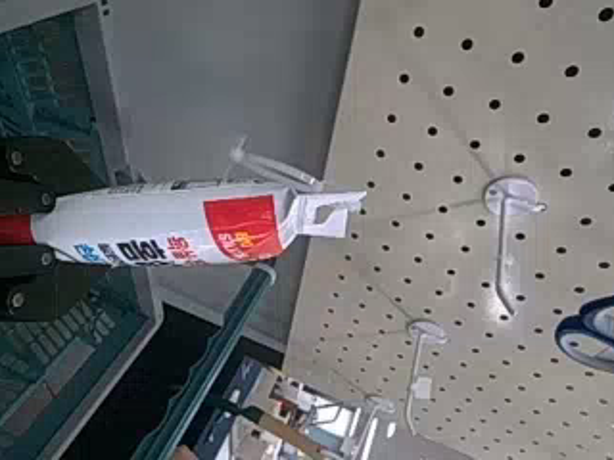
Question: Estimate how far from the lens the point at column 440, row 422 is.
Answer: 0.516 m

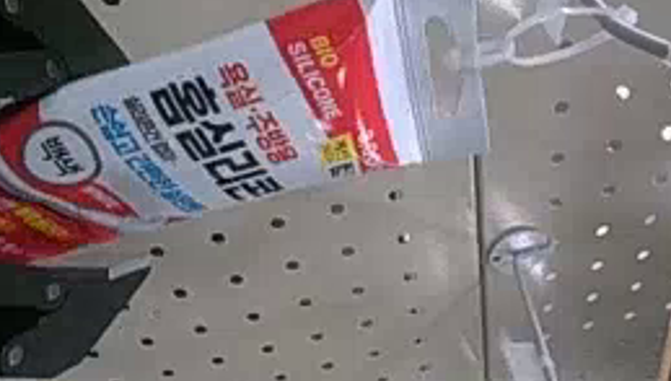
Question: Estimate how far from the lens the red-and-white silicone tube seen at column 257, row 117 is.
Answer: 0.124 m

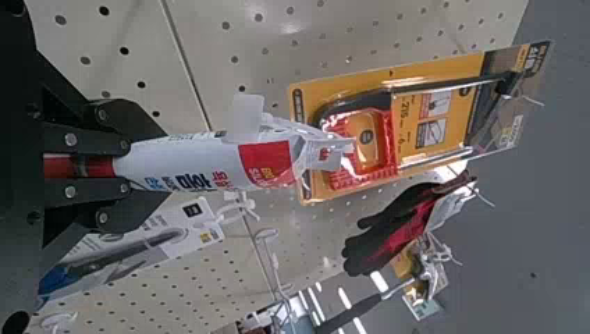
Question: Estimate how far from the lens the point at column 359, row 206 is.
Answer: 0.488 m

